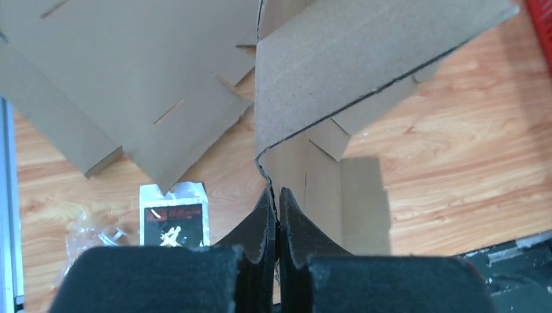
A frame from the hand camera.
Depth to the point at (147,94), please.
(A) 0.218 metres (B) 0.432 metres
(B) 0.432 metres

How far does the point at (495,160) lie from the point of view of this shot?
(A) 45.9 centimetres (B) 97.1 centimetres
(A) 45.9 centimetres

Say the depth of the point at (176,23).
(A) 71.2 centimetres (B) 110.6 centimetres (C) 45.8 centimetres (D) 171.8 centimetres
(C) 45.8 centimetres

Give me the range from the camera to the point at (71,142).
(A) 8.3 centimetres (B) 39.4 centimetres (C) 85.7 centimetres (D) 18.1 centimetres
(B) 39.4 centimetres

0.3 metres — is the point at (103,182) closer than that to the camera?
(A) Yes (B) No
(B) No

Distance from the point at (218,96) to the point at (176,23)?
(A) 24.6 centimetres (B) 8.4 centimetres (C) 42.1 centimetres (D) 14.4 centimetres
(D) 14.4 centimetres

